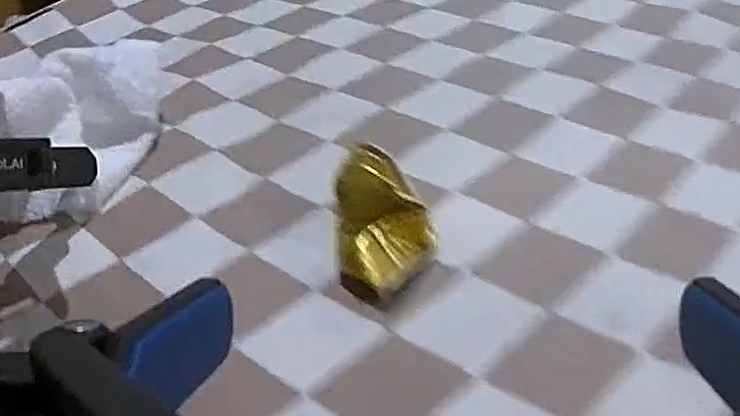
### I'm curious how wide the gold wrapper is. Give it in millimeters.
41 millimeters or so.

